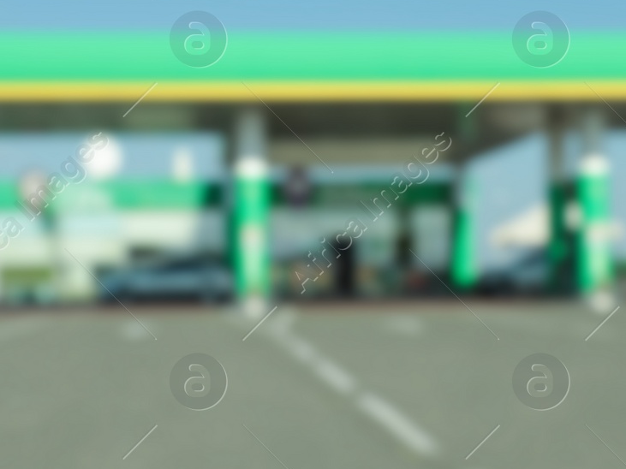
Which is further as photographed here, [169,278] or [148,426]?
[169,278]

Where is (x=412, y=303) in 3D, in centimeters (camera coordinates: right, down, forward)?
(295, 204, 3523)

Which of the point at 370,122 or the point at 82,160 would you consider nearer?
the point at 82,160

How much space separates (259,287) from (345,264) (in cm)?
1192

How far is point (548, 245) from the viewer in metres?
35.2

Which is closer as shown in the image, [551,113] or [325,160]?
[551,113]

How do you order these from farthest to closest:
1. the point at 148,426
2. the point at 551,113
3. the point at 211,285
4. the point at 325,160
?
the point at 325,160
the point at 211,285
the point at 551,113
the point at 148,426

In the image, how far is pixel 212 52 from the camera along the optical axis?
28.8 m

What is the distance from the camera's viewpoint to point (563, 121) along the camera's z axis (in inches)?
1310

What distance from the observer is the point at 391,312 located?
2936 centimetres

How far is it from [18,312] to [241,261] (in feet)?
22.6

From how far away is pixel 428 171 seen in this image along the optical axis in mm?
44088

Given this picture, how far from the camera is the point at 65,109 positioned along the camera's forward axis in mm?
30955

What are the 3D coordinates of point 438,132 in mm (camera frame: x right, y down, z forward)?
(4089, -3325, 38446)

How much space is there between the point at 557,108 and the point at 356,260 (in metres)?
12.8

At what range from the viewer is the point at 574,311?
27.8 metres

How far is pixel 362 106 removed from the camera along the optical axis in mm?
31147

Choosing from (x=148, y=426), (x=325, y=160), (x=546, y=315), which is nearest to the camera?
(x=148, y=426)

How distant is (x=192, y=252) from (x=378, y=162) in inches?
333

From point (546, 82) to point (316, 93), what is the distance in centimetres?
561

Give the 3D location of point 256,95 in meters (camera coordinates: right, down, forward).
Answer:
(-1.38, -3.42, 29.24)

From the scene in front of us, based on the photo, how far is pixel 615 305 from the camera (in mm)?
30113

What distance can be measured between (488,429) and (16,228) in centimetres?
3263
